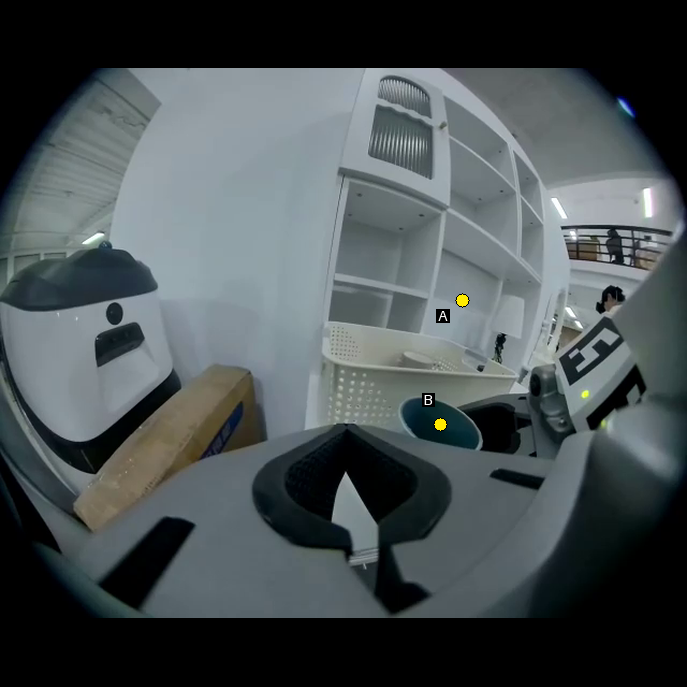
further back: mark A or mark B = Mark A.
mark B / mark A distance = 0.777 meters.
